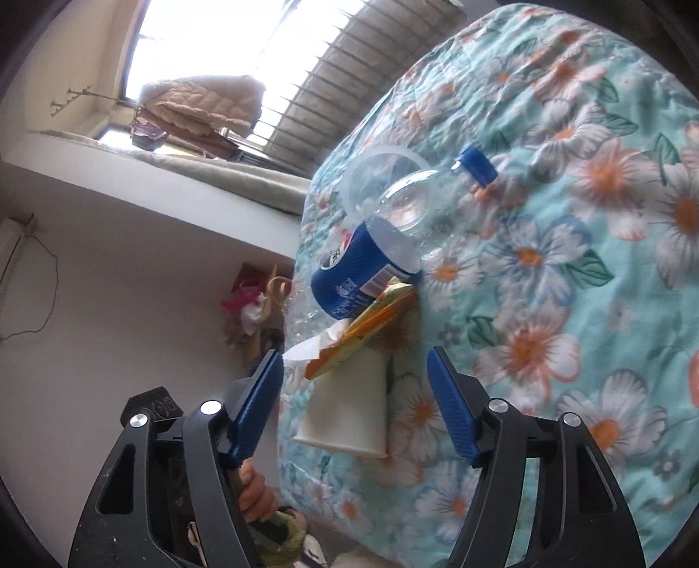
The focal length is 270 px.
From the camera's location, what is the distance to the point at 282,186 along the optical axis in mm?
1382

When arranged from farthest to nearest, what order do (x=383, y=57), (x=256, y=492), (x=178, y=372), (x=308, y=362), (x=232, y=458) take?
(x=383, y=57) > (x=178, y=372) > (x=256, y=492) > (x=308, y=362) > (x=232, y=458)

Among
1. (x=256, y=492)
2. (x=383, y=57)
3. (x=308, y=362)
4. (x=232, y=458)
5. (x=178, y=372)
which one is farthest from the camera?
(x=383, y=57)

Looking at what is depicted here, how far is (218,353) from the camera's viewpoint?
1.50m

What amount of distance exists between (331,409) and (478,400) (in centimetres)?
12.5

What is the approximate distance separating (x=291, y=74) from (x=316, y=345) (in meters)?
2.27

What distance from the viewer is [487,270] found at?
167 millimetres

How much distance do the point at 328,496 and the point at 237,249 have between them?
3.995ft

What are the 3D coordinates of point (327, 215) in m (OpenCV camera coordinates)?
(-0.052, -0.124, 0.447)

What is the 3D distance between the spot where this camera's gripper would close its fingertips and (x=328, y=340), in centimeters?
5.8

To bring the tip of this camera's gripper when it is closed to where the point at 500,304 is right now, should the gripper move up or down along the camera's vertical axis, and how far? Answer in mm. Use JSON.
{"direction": "up", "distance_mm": 26}

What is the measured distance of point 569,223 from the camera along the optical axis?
4.65 inches

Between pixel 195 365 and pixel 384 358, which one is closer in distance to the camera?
pixel 384 358

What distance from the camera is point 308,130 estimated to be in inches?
81.27

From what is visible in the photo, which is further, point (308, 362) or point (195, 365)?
point (195, 365)

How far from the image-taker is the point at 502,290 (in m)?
0.15

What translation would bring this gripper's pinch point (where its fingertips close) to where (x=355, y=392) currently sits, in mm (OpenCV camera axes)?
(-3, 40, 56)

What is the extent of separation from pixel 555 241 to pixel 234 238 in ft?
4.22

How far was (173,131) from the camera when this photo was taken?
127.7 cm

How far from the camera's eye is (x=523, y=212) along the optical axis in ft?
0.49

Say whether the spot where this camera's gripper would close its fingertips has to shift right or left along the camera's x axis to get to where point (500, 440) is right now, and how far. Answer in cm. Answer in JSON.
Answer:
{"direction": "right", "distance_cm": 3.8}

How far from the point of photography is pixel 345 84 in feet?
5.58

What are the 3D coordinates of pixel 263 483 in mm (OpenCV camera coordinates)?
(-108, 224, 232)

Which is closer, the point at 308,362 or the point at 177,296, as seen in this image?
the point at 308,362

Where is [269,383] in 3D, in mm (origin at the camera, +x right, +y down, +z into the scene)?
(-34, 38, 97)

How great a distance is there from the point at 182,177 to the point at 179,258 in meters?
0.43

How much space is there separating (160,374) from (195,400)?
272 mm
